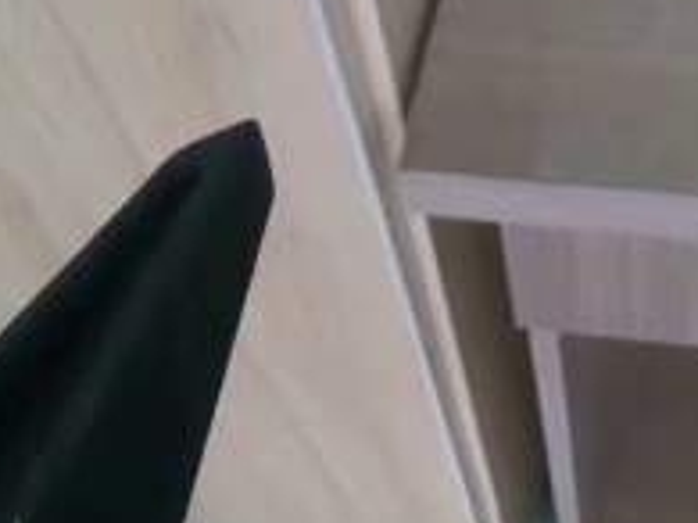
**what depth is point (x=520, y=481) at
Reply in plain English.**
Relative to the camera, point (x=520, y=481) sits at a depth of 0.872 metres.

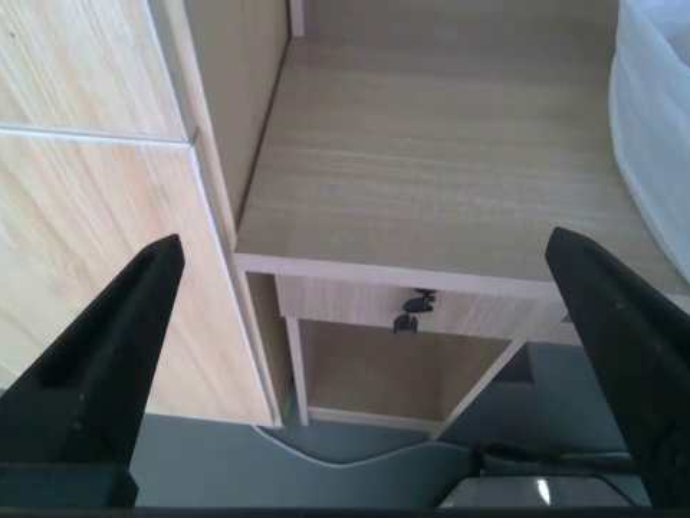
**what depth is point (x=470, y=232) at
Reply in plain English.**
Relative to the camera, point (x=470, y=232) sits at a depth of 0.429 metres.

